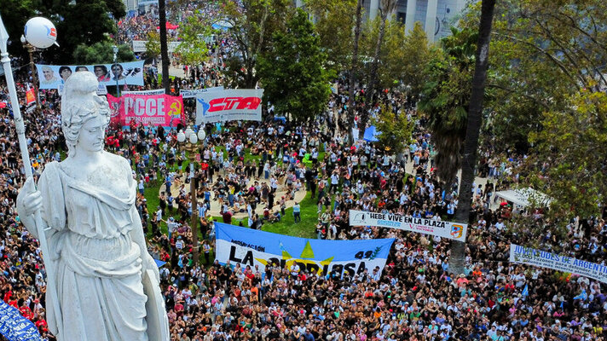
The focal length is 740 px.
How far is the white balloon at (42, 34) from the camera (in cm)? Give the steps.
Edge pixels: (24, 32), (57, 32)
Actual size ≈ 30.1 cm
Size in pixels = 57 − 24 = 33 px
Depth = focal length × actual size ÷ size in pixels = 740 × 30.1 ÷ 33 = 675.0 cm
